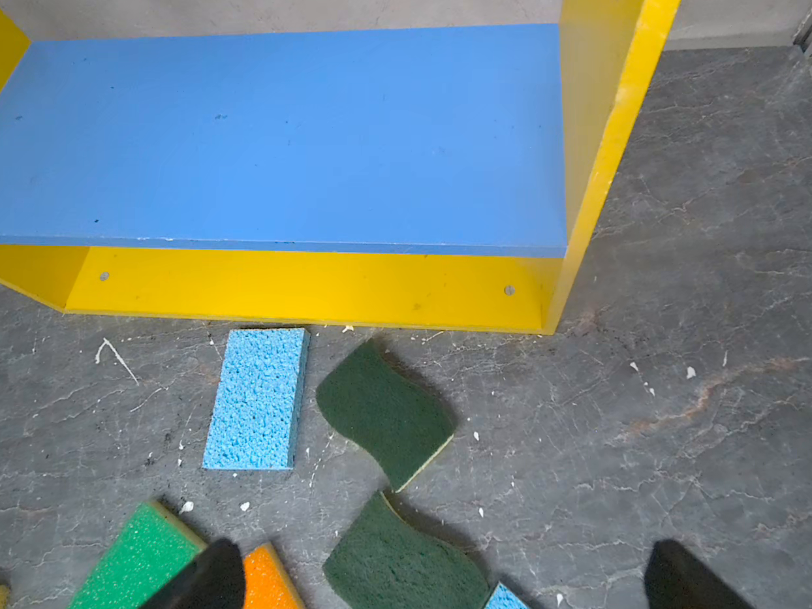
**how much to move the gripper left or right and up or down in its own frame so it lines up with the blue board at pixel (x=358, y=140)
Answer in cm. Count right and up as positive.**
(-6.2, 4.4)

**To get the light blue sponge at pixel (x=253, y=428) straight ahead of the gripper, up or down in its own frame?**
down

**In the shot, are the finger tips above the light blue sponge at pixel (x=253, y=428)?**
no

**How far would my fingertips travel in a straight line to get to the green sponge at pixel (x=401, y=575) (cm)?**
26.8

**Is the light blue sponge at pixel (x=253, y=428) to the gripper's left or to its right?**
left

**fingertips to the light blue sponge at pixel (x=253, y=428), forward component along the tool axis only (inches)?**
9.5

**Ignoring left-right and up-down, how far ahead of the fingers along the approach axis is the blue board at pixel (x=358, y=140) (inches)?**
11.3

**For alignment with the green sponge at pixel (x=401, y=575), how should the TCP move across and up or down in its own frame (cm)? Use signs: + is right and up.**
(-2.9, -22.4)

